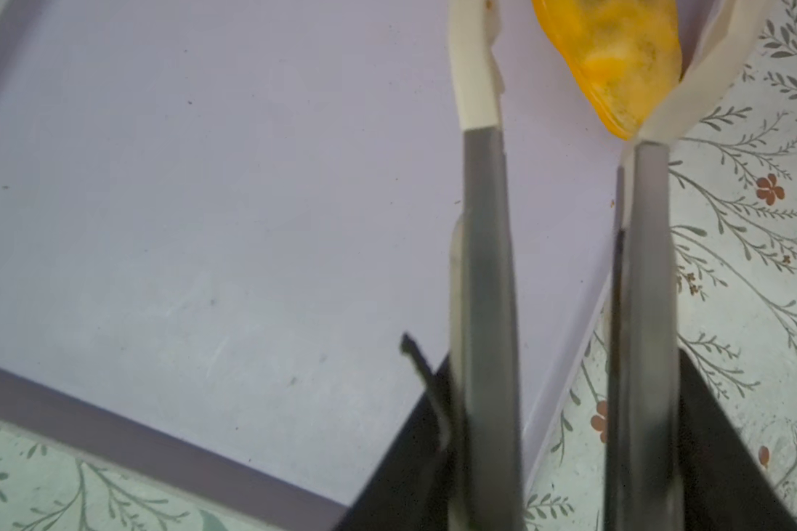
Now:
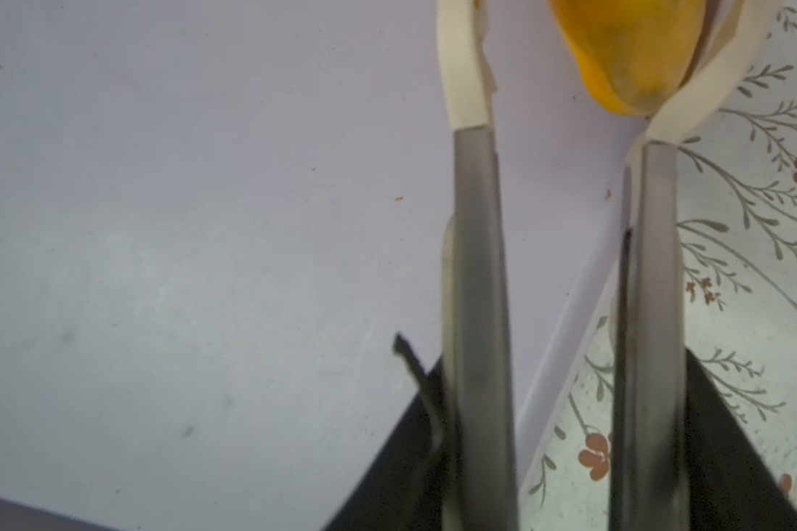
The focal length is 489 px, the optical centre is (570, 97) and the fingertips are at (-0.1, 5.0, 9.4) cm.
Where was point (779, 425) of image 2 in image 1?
[755, 401]
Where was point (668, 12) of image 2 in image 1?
[649, 67]
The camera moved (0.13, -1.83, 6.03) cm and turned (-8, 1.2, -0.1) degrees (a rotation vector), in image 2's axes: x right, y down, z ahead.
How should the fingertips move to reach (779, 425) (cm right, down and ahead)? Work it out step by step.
In image 1: (755, 401)
Lens distortion: small
Without the rotation = (755, 401) rotated by (8, -1.2, 0.1) degrees = (730, 312)
Parallax in y = 312 - 425 = -113 px
Pixels from centre = 312 - 97 = 215 px
Depth = (focal length * move down - pixels from centre * move ahead) / parallax = (489 * (-1.83) - 215 * 6.03) / (-113) = (-894.87 - 1296.45) / (-113) = -2191.32 / (-113) = 19.4 cm
Right of the camera: about 8.4 cm
Down from the camera: about 12.2 cm
From the fingertips = (right, down, depth) - fingertips = (8.4, 12.2, 19.4) - (-0.1, 5.0, 9.4) = (8.5, 7.2, 10.0) cm
Between the fingers? no
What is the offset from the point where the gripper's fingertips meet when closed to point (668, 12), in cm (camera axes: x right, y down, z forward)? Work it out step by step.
In image 1: (649, 67)
Lens distortion: small
Without the rotation = (649, 67) rotated by (8, -1.2, 0.1) degrees = (640, -2)
Parallax in x = 640 - 668 = -28 px
Pixels from centre = 640 - 570 = 70 px
Depth = (focal length * move right - pixels from centre * move ahead) / parallax = (489 * 0.13 - 70 * 6.03) / (-28) = (63.57 - 422.1) / (-28) = -358.53 / (-28) = 12.8 cm
Right of the camera = (x - centre x) * depth / focal length = (668 - 570) * 12.8 / 489 = 2.6 cm
Down from the camera = (y - centre y) * depth / focal length = (12 - 97) * 12.8 / 489 = -2.2 cm
From the fingertips = (right, down, depth) - fingertips = (2.6, -2.2, 12.8) - (-0.1, 5.0, 9.4) = (2.7, -7.2, 3.4) cm
Between the fingers? no
